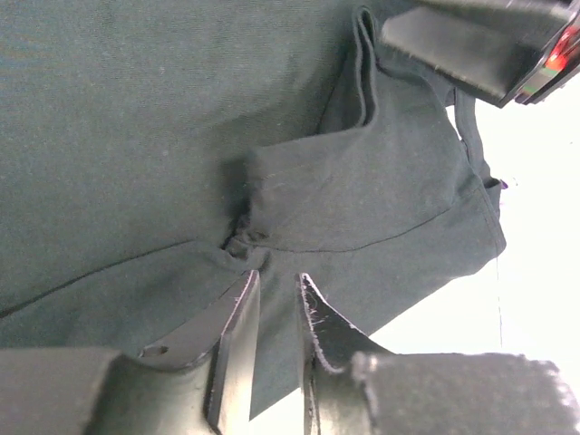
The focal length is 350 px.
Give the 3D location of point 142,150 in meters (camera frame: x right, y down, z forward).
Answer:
(-0.072, -0.033, 0.166)

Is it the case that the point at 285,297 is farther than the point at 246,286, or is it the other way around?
the point at 285,297

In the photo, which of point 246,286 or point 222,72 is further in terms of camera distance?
point 222,72

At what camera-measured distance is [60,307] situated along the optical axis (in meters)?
0.148

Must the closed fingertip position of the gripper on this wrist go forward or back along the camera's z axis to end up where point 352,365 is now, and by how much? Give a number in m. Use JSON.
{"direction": "back", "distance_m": 0.115}

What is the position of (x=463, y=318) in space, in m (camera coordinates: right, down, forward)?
(0.164, 0.096, 0.343)

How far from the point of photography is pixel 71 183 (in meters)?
0.151

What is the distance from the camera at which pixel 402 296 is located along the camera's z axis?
28.6 cm

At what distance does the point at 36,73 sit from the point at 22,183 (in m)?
0.045

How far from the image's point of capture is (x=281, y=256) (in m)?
0.216

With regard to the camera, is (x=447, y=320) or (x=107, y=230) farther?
(x=447, y=320)

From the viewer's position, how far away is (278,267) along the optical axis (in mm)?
215

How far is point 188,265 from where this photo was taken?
183 millimetres

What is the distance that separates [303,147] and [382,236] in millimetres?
107

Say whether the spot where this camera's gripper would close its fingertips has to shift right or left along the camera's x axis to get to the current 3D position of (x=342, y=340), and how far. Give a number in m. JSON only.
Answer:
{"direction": "right", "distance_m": 0.019}

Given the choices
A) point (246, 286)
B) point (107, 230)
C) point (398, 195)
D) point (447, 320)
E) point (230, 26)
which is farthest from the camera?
point (447, 320)

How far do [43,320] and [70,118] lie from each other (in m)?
0.086

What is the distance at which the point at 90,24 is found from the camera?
0.149 metres

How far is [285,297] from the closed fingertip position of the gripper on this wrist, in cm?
7.6

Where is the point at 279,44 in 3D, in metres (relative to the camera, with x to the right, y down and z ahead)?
(-0.009, -0.100, 0.201)

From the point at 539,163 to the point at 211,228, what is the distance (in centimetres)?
39.3

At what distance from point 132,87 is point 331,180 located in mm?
126

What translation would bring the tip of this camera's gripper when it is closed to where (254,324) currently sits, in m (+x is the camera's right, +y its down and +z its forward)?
(-0.004, 0.007, -0.041)

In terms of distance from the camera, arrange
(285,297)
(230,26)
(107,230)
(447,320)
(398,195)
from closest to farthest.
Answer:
(107,230)
(230,26)
(285,297)
(398,195)
(447,320)

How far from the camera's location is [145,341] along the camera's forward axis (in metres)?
0.176

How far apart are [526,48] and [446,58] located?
0.138 ft

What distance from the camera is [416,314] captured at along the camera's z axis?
0.983 ft
